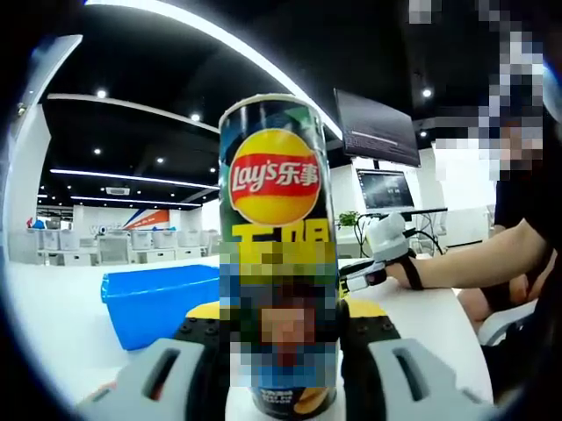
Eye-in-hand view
### Say how far the blue box at pixel [162, 298] is from the chip can at pixel [277, 237].
188 millimeters

### Estimate how far from the lens the chip can at pixel [277, 237] is.
79 millimeters

### Compute the depth of the spot at pixel [316, 300] in camera coordinates.
78 millimeters

